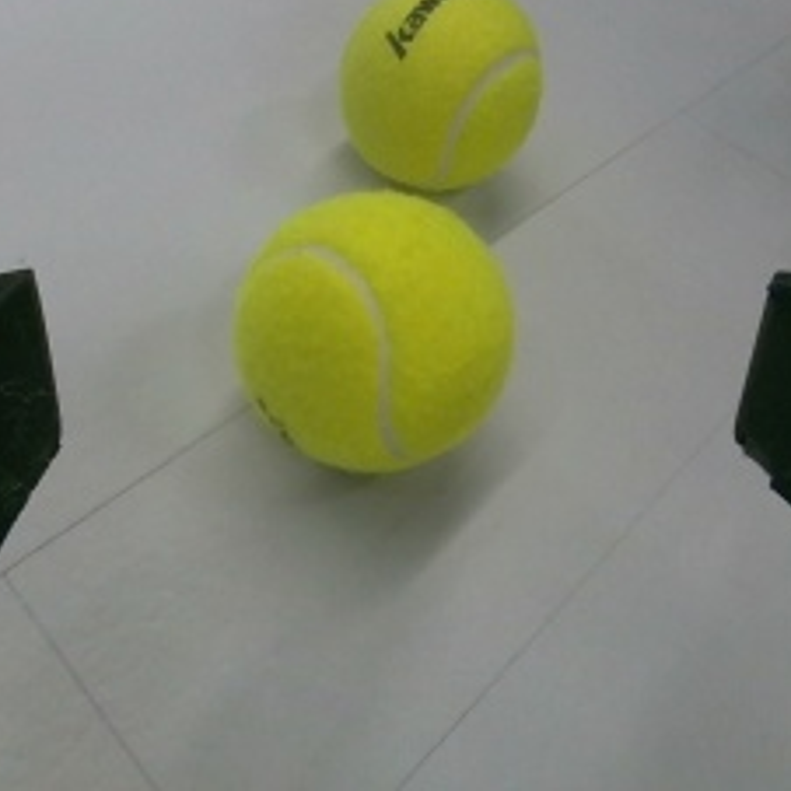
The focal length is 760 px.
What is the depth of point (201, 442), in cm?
19.7
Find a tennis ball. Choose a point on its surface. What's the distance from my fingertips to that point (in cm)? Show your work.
Where the fingertips would meet: at (383, 338), depth ≈ 10.8 cm
Tennis ball: at (372, 299), depth ≈ 15.4 cm
Forward = object depth − fingertip depth = 15.4 − 10.8 = 4.6 cm
Right of the fingertips ≈ 0.0 cm
Down from the fingertips ≈ -1.0 cm
Total distance = √(forward² + right² + down²) = √(4.6² + 0.0² + (-1.0)²) = 4.7 cm
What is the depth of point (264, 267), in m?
0.168
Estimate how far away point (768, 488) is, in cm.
21.3
